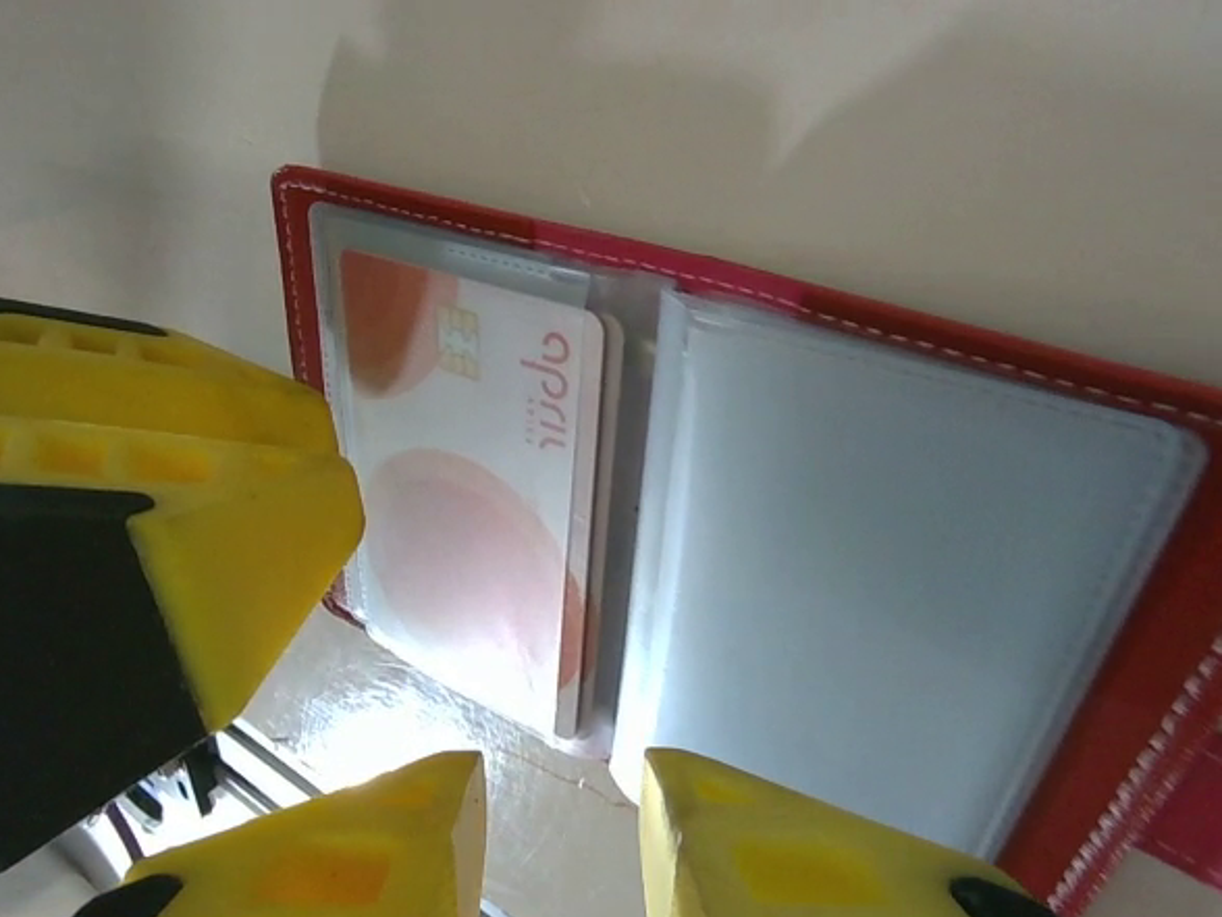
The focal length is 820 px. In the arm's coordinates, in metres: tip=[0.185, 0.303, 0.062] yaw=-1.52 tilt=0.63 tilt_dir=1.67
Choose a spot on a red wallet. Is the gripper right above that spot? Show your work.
Red wallet: at (1146, 722)
Where the gripper would land: (722, 620)
Error right in the image: about 0.052 m
Error up in the image: about 0.006 m (as if seen from straight overhead; perspective puts the point's pixel below the landing spot)
Image right, in the arm's axes = (cos(yaw), sin(yaw)) = (cos(-1.52), sin(-1.52)) = (0.051, -0.999)
Image up, in the arm's axes = (-sin(yaw), cos(yaw)) = (0.999, 0.051)
Move = error right * image right + error up * image up = 0.052 * (0.051, -0.999) + 0.006 * (0.999, 0.051) = (0.009, -0.052) m
New position = tip + move = (0.185, 0.303) + (0.009, -0.052) = (0.194, 0.251) m
Distance to move = sqrt(0.009^2 + (-0.052)^2) = 0.053 m
Lined up (within 0.02 m)? 0.053 >= 0.02, so no
